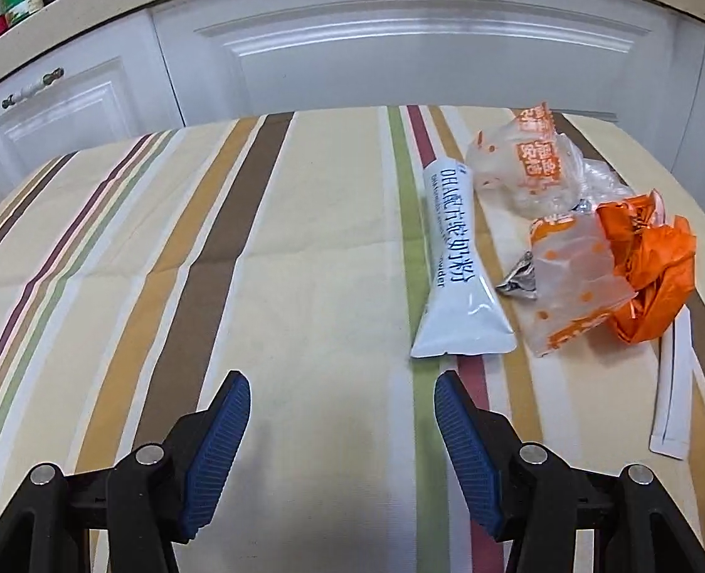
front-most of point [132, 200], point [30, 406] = point [30, 406]
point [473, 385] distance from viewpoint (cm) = 16.1
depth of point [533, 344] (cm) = 16.6
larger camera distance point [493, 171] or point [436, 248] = point [493, 171]
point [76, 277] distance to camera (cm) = 23.8
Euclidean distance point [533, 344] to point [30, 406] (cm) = 28.3
